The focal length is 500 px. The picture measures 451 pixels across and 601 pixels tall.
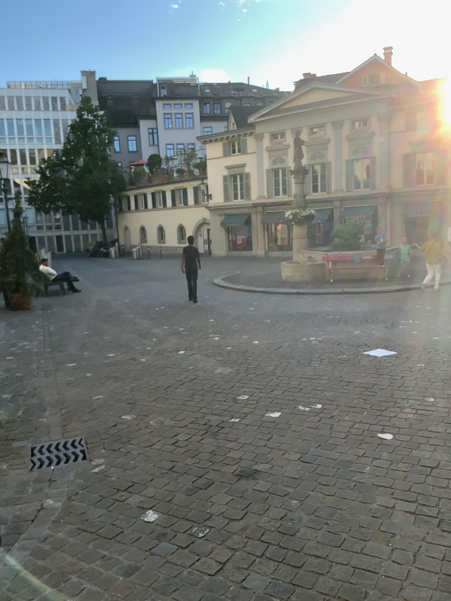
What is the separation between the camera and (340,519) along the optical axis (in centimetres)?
240

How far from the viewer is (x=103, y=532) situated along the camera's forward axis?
2.38 m

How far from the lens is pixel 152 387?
15.6 feet

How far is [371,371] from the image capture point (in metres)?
4.88

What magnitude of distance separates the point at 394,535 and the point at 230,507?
0.79 meters

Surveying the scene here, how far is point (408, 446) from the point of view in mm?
3193

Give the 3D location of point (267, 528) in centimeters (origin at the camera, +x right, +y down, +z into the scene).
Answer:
(20, 110, 235)

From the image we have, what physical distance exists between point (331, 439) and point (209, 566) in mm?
1486

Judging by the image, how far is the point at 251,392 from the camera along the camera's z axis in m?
4.49

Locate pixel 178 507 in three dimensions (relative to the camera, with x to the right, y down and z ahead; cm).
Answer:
(-24, 109, 258)

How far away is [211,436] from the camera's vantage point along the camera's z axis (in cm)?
351

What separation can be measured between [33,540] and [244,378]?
2838mm

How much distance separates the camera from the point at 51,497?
2.76 m

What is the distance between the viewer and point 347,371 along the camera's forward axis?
493 centimetres

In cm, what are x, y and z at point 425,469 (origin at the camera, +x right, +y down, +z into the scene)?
(114, 100, 287)

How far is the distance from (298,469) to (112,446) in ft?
4.28
